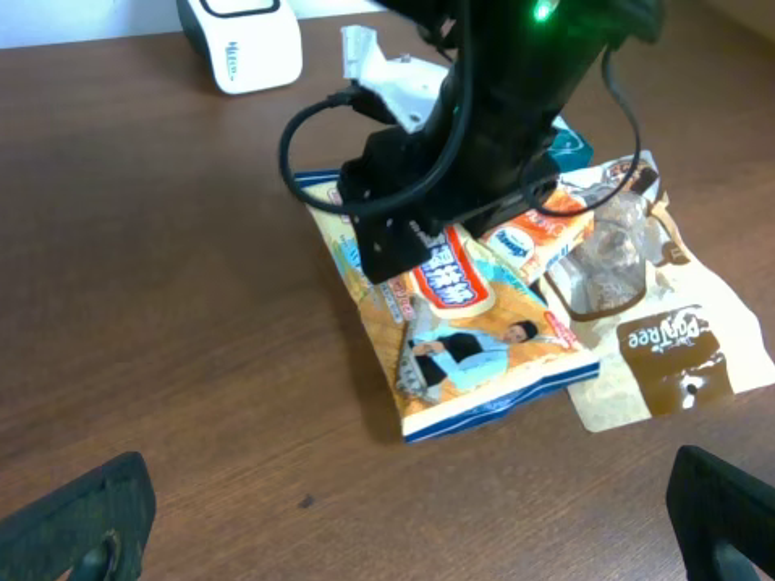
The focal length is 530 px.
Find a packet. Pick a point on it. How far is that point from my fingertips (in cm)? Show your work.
Where the fingertips would meet: pixel (408, 478), depth ≈ 9.5 cm
Packet: pixel (673, 339), depth ≈ 36.5 cm
Forward = object depth - fingertip depth = 36.5 - 9.5 = 27.0 cm
Right of the fingertips ≈ 18.3 cm
Down from the fingertips ≈ -0.1 cm
Total distance = sqrt(forward^2 + right^2 + down^2) = sqrt(27.0^2 + 18.3^2 + (-0.1)^2) = 32.6 cm
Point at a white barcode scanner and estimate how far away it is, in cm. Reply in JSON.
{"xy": [241, 31], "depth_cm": 46.9}
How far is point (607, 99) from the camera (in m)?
0.623
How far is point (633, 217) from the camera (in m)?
0.430
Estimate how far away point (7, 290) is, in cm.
33.6
